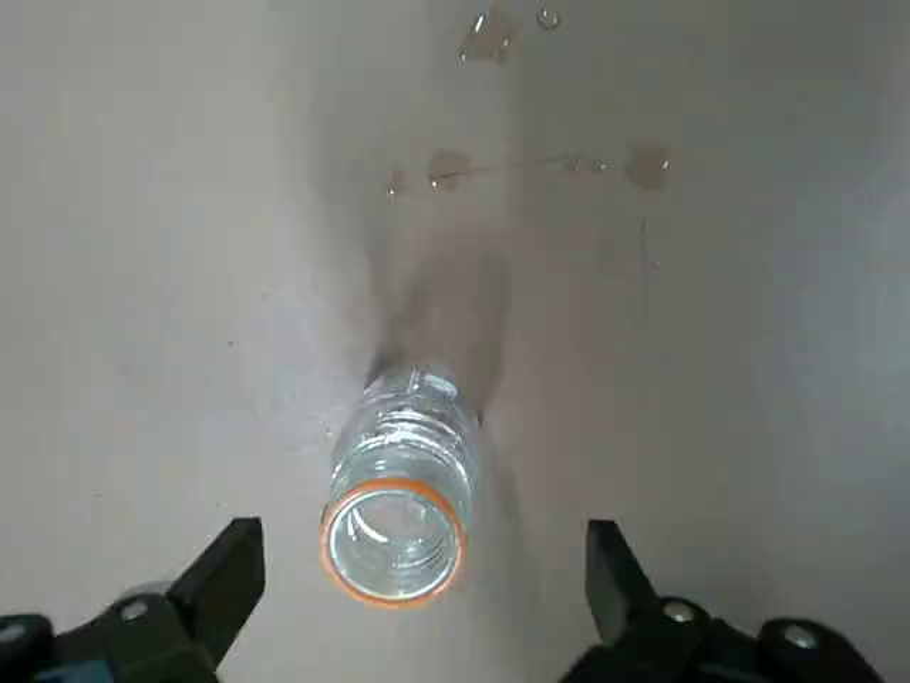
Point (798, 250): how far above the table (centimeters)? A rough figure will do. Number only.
0

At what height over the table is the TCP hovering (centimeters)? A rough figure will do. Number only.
10

